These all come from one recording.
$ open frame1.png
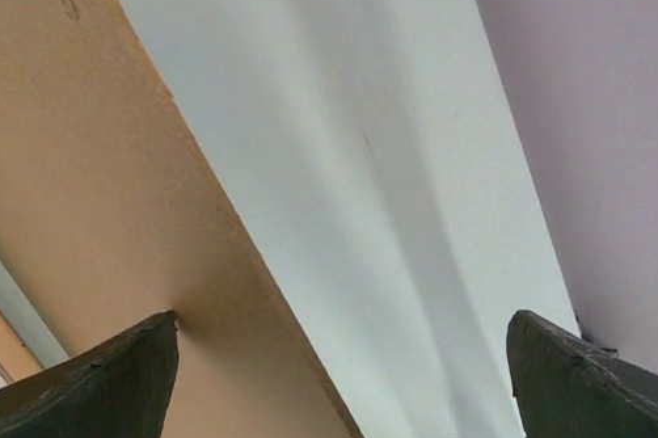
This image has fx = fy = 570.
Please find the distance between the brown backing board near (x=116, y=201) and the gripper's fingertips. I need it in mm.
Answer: About 67 millimeters
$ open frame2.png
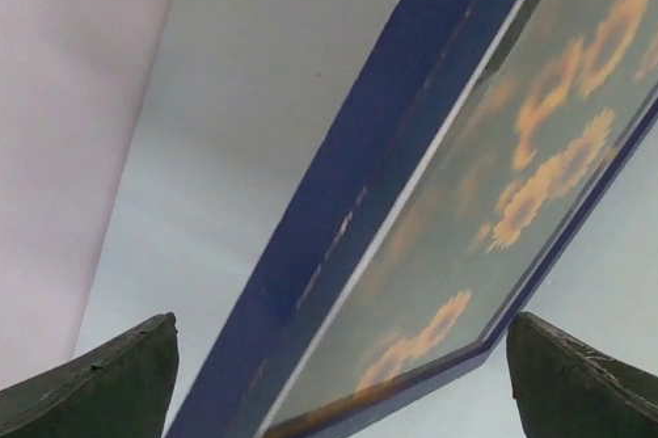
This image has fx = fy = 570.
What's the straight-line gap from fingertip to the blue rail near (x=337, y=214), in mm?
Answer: About 30 millimeters
